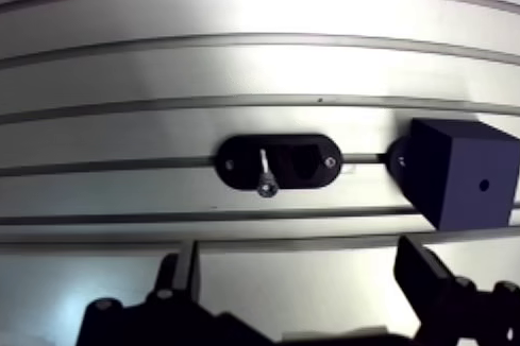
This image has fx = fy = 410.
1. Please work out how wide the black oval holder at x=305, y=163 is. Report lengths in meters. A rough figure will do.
0.04 meters, roughly.
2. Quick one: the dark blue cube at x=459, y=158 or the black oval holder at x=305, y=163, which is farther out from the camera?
The black oval holder, it's more distant.
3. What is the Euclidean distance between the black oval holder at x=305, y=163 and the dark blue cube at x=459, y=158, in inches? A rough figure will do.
Straight line: 5 inches.
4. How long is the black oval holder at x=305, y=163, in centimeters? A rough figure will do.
Roughly 11 centimeters.
